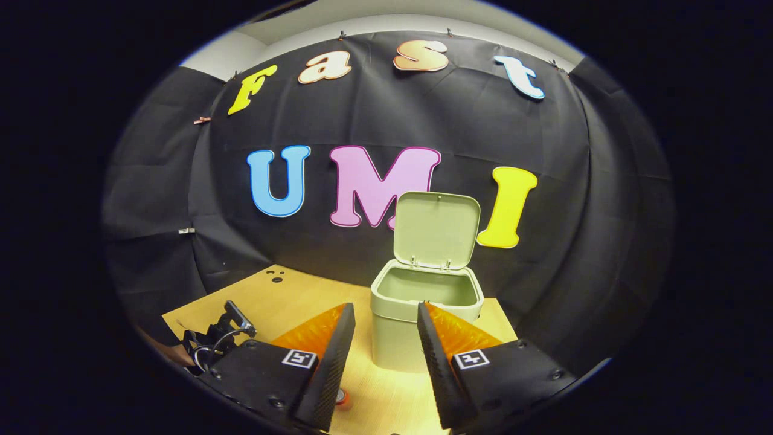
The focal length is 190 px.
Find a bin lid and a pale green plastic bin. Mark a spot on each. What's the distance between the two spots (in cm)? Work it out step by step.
Bin lid: at (436, 216), depth ≈ 43.0 cm
Pale green plastic bin: at (427, 273), depth ≈ 46.6 cm
Gap in the image plane ≈ 16.3 cm
Depth gap = 46.6 − 43.0 = 3.6 cm
Straight-line distance = √(gap in the image plane² + depth gap²) = √(16.3² + 3.6²) = 16.7 cm
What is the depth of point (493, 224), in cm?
55.3
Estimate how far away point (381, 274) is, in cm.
39.2
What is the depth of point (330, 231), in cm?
70.7
